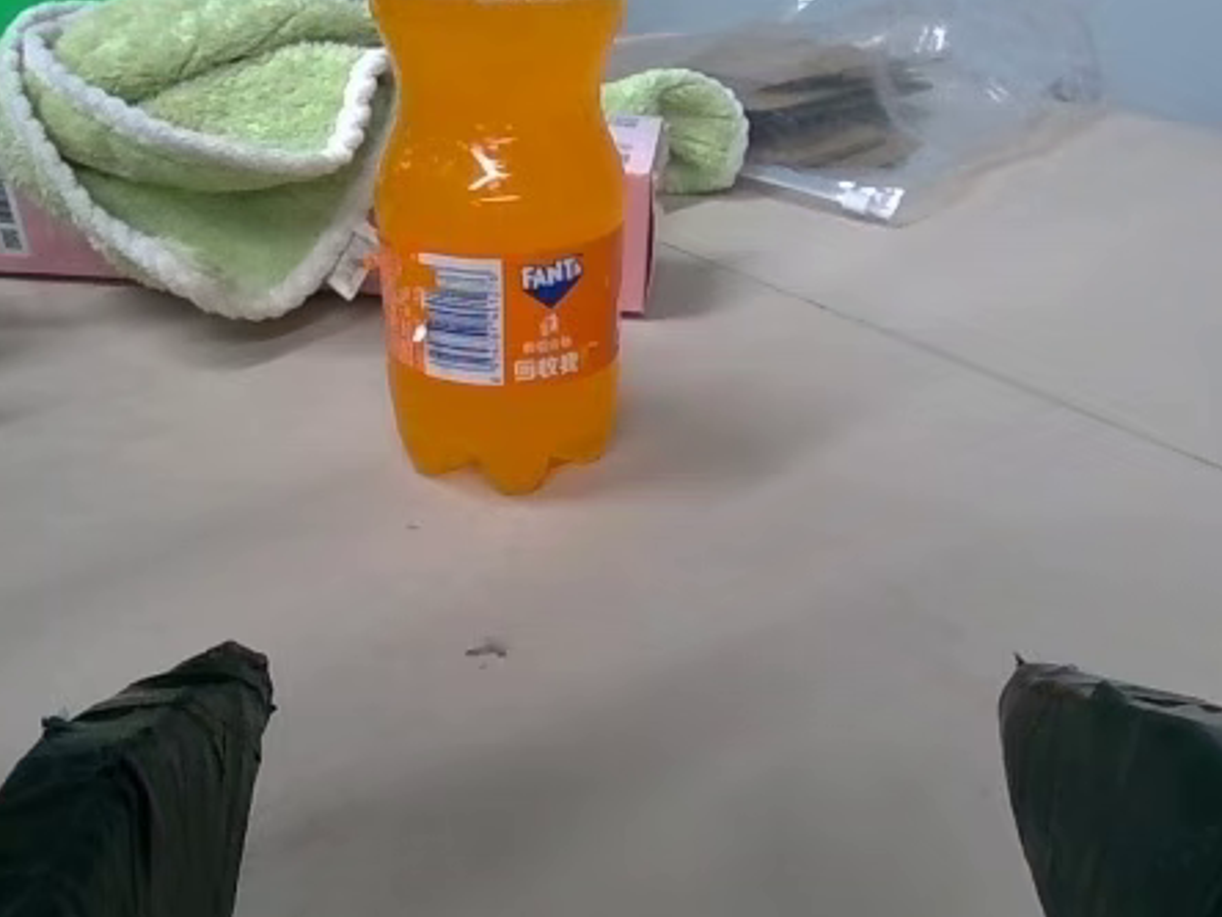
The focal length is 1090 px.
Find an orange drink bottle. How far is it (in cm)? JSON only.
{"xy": [499, 199], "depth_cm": 23.9}
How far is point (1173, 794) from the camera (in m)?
0.073
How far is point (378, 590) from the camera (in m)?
0.239
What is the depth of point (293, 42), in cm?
37.6
